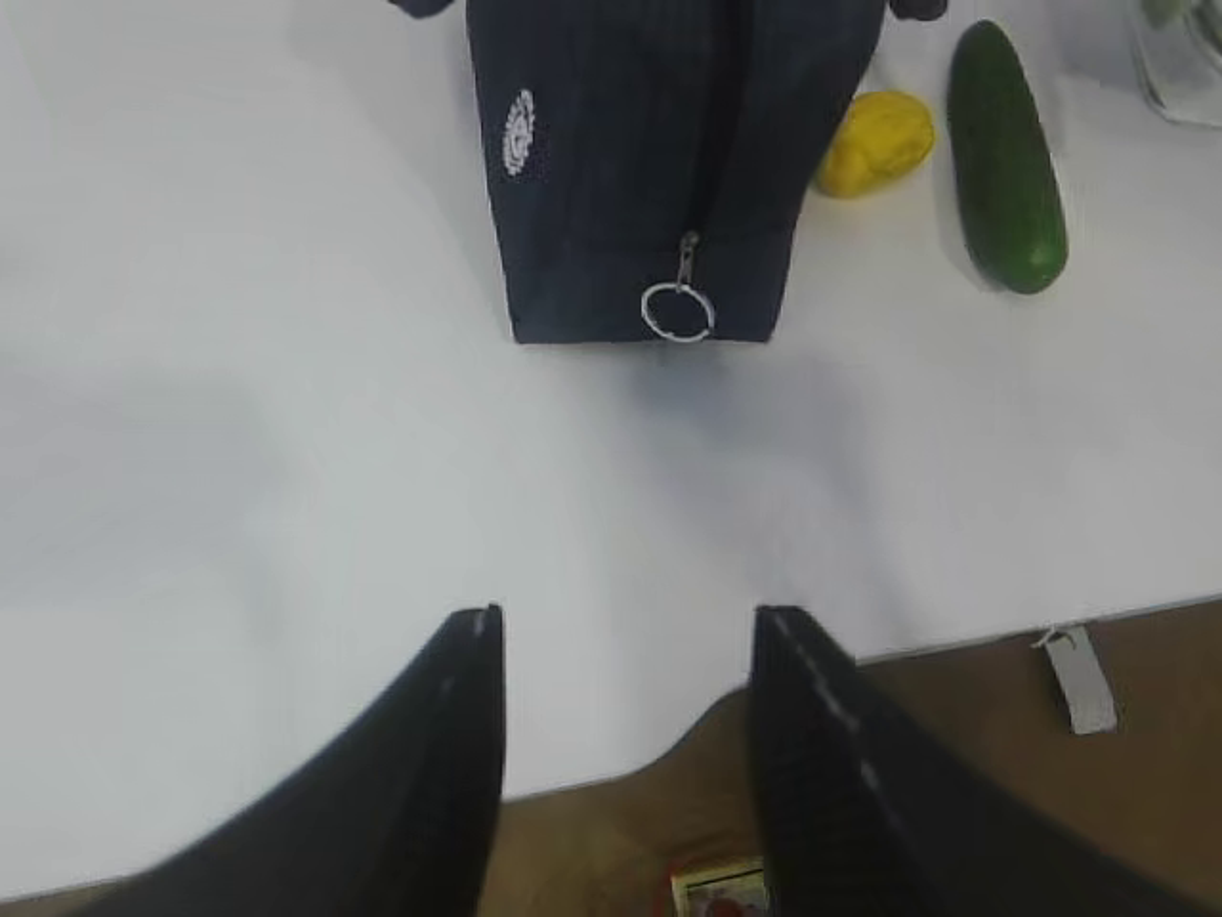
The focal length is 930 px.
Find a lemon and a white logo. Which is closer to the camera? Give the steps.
Lemon: pixel (884, 138), depth ≈ 37.7 cm
White logo: pixel (520, 128), depth ≈ 32.4 cm
Compare the depths: 32.4 < 37.7
Closer: white logo
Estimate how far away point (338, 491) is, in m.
0.355
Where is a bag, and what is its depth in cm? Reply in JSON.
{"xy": [659, 132], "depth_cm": 26.8}
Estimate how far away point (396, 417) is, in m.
0.371
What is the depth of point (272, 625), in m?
0.332
